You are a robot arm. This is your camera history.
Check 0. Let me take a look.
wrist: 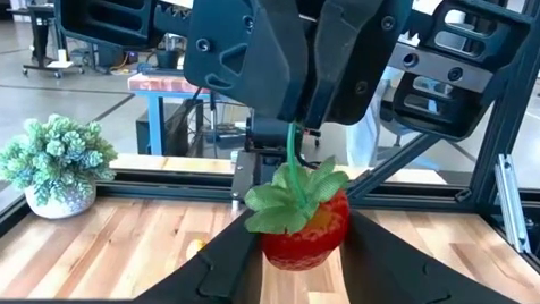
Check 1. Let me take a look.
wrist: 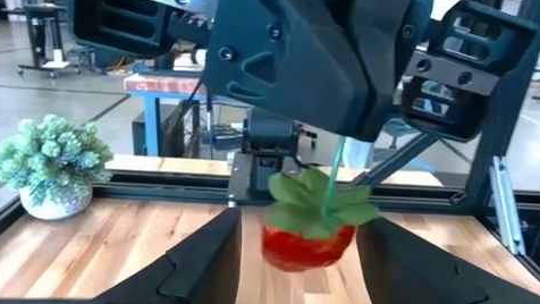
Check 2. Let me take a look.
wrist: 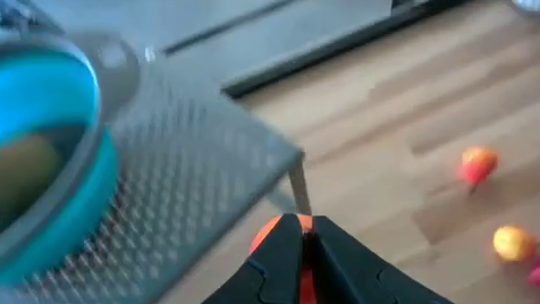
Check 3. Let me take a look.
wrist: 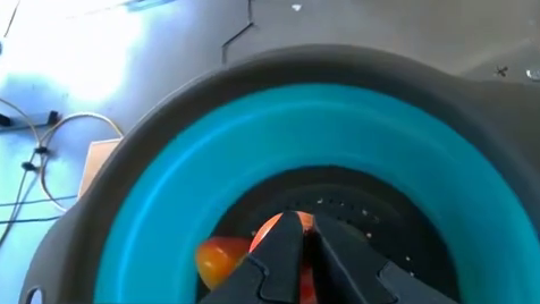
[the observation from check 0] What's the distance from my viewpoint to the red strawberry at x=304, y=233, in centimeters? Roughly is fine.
~10cm
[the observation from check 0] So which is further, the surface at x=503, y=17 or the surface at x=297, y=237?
The surface at x=503, y=17
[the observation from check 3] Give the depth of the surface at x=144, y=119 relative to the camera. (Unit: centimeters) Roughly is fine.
~18cm
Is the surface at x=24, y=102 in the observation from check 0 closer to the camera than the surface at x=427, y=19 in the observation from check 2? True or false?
False
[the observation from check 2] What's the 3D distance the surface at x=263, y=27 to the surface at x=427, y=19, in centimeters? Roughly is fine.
~140cm
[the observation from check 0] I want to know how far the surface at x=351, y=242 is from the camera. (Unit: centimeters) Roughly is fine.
~9cm
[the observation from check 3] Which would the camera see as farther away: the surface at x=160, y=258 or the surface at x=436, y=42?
The surface at x=436, y=42
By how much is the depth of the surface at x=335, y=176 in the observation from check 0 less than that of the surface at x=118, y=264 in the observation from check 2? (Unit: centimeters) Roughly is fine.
15cm
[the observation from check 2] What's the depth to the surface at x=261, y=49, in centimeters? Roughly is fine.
~176cm
